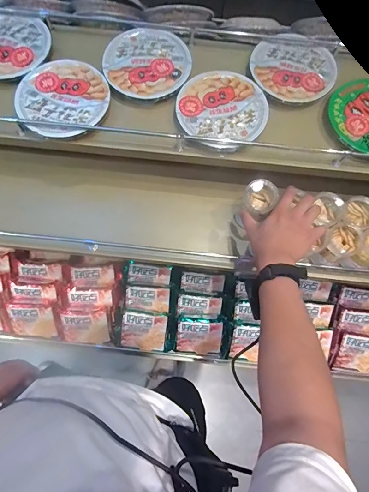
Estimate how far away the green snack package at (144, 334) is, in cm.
91.7
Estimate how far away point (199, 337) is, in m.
0.90
